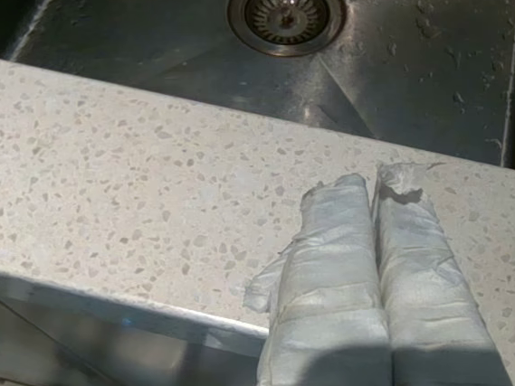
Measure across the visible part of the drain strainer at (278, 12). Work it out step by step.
True size ≈ 11.8 cm
Endpoints: (228, 12), (343, 12)
Size in the image = 343 − 228 = 115 px
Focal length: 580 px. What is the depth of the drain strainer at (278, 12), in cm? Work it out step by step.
Depth = focal length × true size / size in the image = 580 × 11.8 / 115 = 59.5 cm
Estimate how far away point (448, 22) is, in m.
0.594
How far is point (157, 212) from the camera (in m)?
0.235
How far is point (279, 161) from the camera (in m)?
0.247
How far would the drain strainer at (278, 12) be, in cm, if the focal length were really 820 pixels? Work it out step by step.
Depth = focal length × true size / size in the image = 820 × 11.8 / 115 = 84.1 cm
